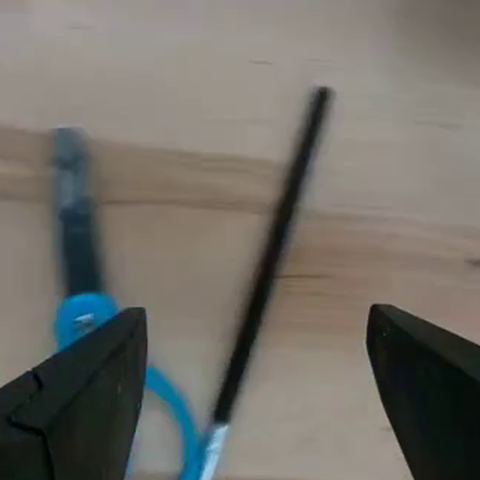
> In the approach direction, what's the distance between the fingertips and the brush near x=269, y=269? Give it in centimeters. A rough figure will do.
About 4 centimeters
